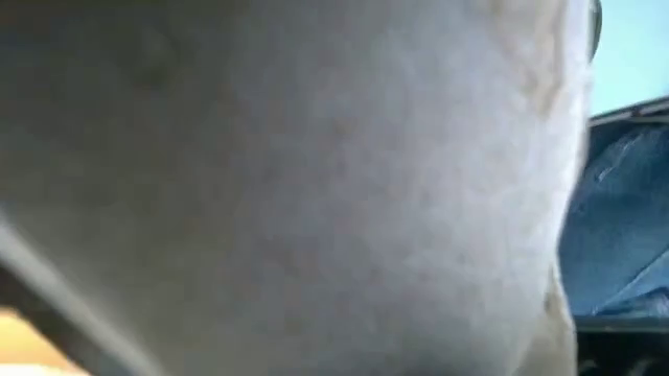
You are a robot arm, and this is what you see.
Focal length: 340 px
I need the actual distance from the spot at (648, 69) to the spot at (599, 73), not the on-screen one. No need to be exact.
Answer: 4 centimeters
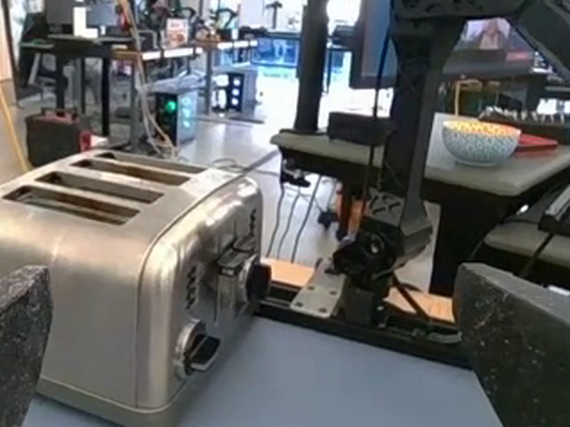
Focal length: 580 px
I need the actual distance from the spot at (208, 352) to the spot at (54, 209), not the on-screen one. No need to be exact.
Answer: 21 centimeters
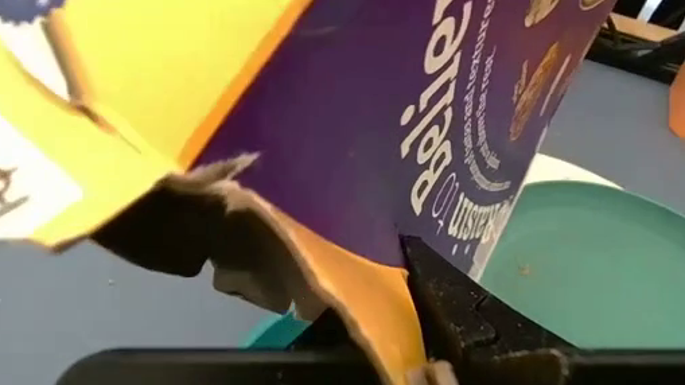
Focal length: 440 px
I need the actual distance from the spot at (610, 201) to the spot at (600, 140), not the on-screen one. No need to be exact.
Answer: 13 centimeters
